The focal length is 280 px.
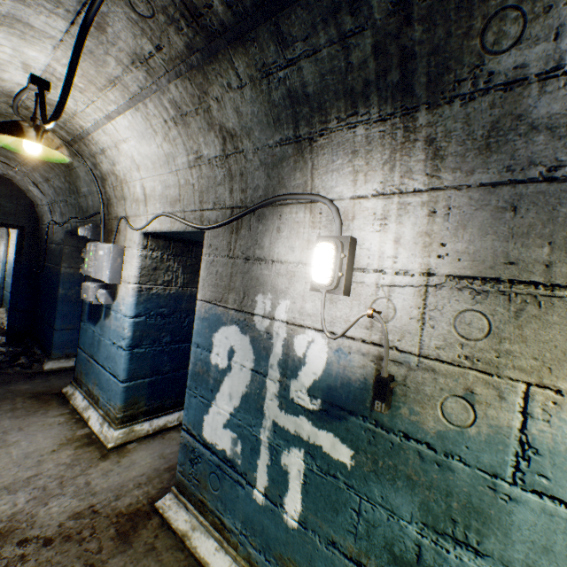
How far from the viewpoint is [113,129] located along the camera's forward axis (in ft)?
7.90

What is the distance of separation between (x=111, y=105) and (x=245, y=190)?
1.37 meters

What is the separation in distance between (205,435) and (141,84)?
239 centimetres

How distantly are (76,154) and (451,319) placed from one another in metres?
3.70

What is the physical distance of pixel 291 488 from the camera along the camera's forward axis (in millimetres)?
1491

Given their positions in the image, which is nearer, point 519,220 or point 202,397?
point 519,220

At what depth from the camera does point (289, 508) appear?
1490mm

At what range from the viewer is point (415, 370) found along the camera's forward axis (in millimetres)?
1153

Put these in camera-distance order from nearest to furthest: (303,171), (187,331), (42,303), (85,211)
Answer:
(303,171) < (187,331) < (85,211) < (42,303)

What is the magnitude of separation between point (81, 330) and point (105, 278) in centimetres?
131

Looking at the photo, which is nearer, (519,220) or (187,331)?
(519,220)

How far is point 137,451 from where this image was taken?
2752 millimetres

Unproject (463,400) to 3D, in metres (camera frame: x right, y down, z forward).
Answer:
(0.66, 0.43, 1.04)

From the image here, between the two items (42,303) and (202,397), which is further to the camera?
(42,303)

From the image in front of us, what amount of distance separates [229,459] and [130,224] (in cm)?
232

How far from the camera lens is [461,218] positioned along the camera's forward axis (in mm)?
1080

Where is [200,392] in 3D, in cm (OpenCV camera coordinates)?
(-59, 78, 202)

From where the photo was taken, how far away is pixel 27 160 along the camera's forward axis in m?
3.89

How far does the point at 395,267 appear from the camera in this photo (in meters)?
1.23

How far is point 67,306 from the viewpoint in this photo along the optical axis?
14.7 ft

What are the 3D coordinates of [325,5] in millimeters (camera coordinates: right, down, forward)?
(164, -1081, 1104)

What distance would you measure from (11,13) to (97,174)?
177 cm

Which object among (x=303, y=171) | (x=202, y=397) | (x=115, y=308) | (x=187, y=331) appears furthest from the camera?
(x=187, y=331)
